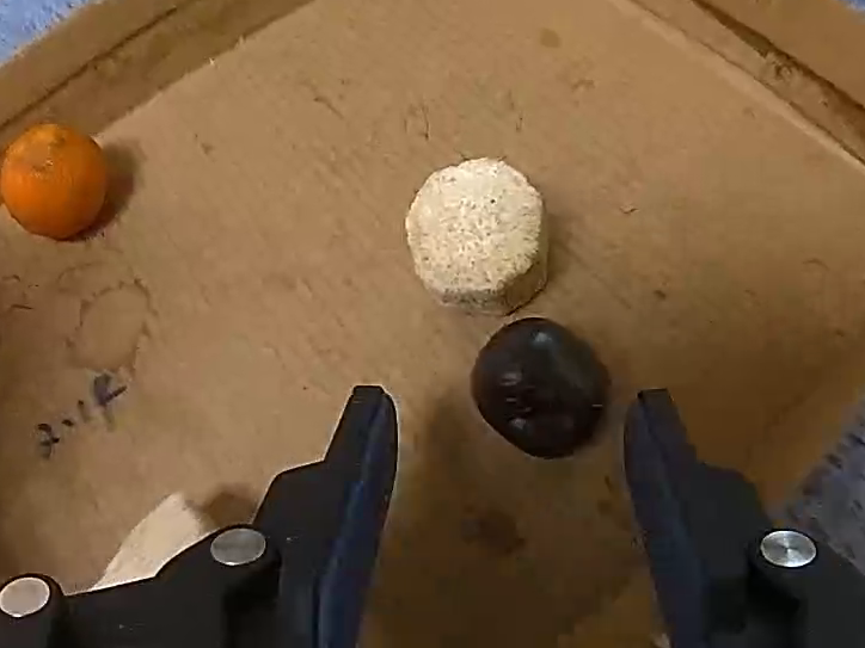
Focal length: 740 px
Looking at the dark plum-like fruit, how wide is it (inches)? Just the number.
1.1

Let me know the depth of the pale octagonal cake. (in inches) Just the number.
5.8

